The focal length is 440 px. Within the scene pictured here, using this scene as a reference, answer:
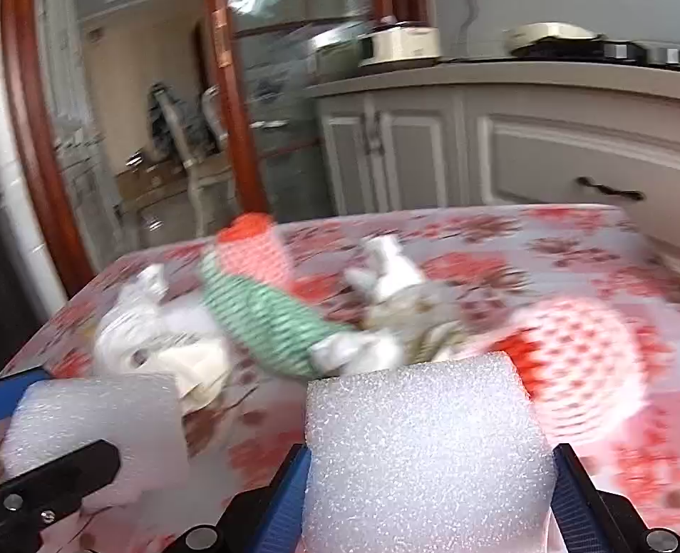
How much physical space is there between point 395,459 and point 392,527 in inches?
0.74

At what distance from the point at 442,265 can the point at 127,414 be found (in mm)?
332

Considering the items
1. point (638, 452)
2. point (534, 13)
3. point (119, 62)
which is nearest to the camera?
point (638, 452)

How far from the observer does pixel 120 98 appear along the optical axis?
4.942 meters

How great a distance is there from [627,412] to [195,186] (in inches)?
112.55

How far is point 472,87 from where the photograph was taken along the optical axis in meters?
0.814

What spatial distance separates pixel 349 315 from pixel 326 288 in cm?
6.3

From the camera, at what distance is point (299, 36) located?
1.575m

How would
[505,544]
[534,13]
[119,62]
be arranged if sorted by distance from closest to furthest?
1. [505,544]
2. [534,13]
3. [119,62]

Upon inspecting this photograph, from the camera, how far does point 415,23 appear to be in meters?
1.378

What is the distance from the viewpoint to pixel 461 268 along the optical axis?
16.20 inches

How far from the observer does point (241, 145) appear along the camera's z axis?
61.23 inches

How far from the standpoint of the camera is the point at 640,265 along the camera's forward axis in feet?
1.175

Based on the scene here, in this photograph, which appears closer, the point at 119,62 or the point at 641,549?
the point at 641,549

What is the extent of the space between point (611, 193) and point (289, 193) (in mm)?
1367

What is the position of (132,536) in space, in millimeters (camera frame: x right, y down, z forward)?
(-135, 146, 211)

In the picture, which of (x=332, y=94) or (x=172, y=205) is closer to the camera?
(x=332, y=94)

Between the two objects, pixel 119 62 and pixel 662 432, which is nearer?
pixel 662 432

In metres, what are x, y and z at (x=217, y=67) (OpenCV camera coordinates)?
(-0.472, -0.764, 1.442)

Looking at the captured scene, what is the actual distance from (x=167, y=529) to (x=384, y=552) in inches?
6.97

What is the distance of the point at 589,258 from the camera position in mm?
386

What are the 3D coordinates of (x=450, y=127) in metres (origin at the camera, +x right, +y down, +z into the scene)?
(0.231, -0.340, 0.929)

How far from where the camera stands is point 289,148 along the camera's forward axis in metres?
1.726
